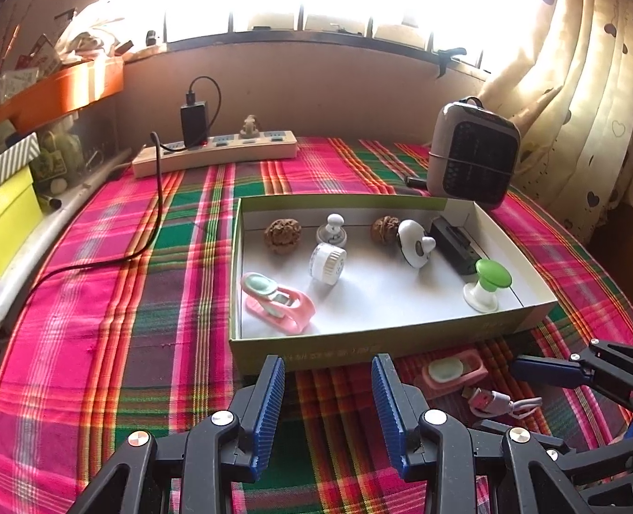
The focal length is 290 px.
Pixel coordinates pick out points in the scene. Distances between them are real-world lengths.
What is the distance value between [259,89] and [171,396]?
0.549 meters

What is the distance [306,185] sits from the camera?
0.335m

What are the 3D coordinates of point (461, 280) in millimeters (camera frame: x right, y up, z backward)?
(125, -18, -227)

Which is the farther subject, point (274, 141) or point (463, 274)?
point (274, 141)

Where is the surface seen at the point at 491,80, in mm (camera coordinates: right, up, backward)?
(362, 392, -446)

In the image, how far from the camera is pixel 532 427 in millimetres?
123

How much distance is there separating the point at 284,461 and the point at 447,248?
213 mm

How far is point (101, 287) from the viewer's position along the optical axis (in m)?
0.194

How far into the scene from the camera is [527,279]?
20.2cm

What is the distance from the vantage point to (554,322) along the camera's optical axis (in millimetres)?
195

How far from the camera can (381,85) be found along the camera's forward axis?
51.6 cm

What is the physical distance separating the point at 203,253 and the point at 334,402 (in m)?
0.160

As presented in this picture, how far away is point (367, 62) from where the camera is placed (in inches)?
19.10

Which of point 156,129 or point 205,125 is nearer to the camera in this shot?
point 205,125

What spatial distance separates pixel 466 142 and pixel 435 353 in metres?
0.250

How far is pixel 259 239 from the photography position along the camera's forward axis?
9.72 inches

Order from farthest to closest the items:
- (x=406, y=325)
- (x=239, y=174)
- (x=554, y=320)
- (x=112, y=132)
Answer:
1. (x=112, y=132)
2. (x=239, y=174)
3. (x=554, y=320)
4. (x=406, y=325)

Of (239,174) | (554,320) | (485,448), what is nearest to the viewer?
(485,448)

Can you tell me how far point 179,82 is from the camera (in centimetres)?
45.3

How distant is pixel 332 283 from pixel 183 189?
0.241 metres

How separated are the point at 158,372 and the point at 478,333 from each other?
0.207 meters

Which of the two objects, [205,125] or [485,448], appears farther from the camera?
[205,125]

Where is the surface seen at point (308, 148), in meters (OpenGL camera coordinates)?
(-0.014, 0.182, -0.459)
